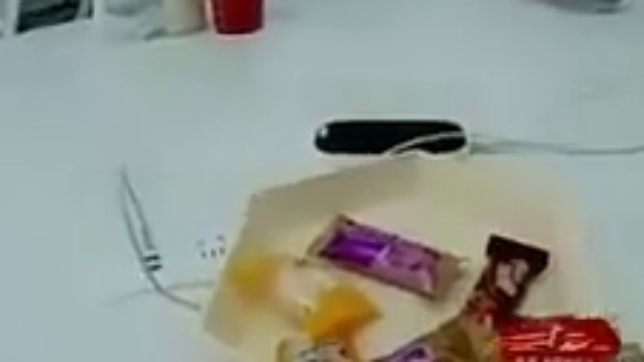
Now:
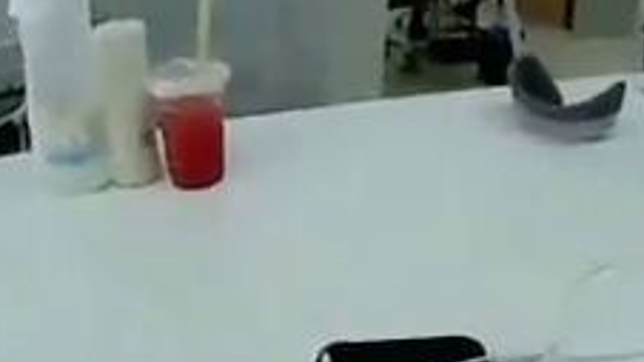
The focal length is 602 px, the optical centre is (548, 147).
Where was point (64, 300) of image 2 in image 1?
[110, 109]
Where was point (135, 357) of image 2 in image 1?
[166, 141]
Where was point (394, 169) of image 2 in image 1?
[417, 23]
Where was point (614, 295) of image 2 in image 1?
[598, 113]
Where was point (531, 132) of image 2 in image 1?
[548, 3]
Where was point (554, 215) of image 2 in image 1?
[556, 57]
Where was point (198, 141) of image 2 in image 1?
out of view
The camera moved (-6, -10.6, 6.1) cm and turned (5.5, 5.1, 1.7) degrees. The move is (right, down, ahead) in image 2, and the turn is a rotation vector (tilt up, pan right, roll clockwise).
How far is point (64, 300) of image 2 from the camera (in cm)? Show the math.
In image 1: (110, 109)
Lens distortion: too large to triangulate
Depth: about 36.4 cm
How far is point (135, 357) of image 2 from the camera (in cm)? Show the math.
In image 1: (166, 141)
Lens distortion: too large to triangulate
Depth: about 33.9 cm
